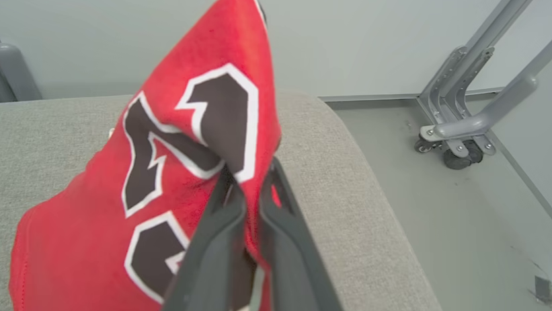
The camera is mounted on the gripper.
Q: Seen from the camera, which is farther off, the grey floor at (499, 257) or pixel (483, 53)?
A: Pixel (483, 53), by depth.
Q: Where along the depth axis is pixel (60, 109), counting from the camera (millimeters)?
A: Somewhere near 327 millimeters.
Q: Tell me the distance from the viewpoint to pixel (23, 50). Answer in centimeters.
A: Estimated at 53.4 centimeters.
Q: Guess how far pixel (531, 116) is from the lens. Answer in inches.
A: I'd estimate 29.7 inches.
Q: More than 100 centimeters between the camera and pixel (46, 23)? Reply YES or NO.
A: NO
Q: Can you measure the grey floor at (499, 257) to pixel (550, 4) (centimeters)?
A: Just about 56.3 centimeters.
